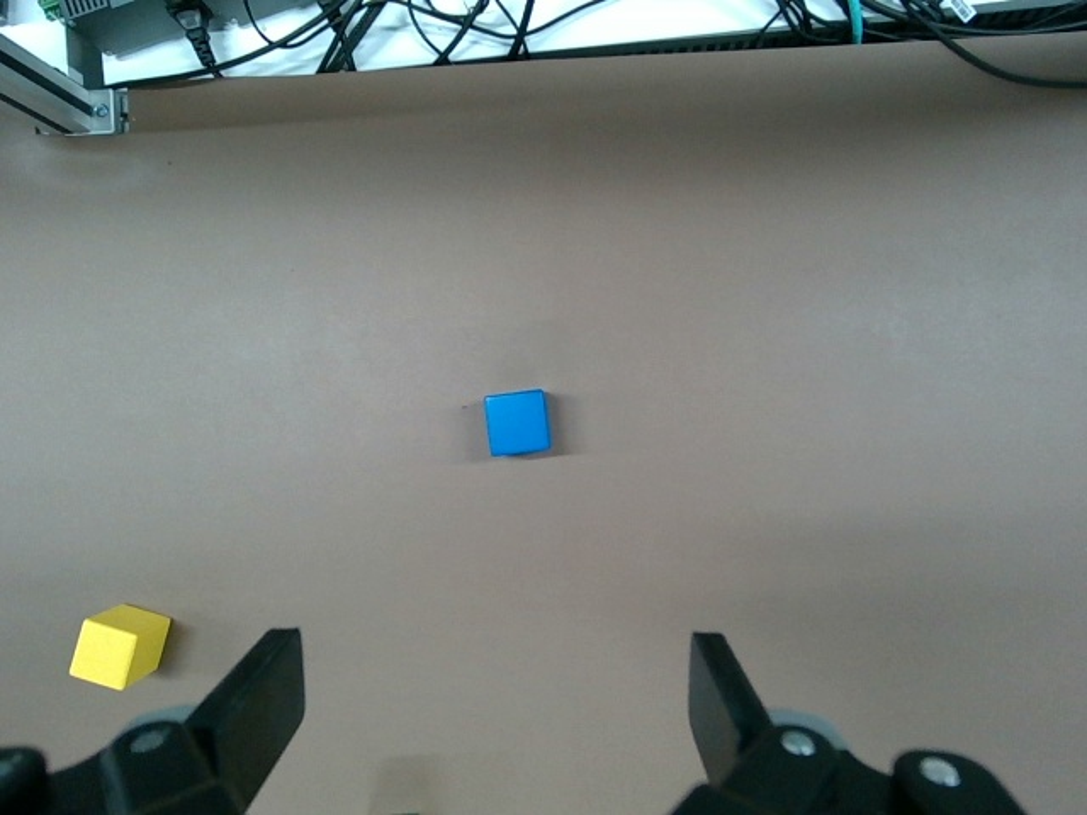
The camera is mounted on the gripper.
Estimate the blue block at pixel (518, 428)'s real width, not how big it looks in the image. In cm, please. 4.8
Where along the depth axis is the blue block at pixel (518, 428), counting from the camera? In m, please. 0.537
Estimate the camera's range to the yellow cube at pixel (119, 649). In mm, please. 549
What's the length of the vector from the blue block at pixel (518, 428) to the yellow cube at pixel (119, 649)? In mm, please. 386
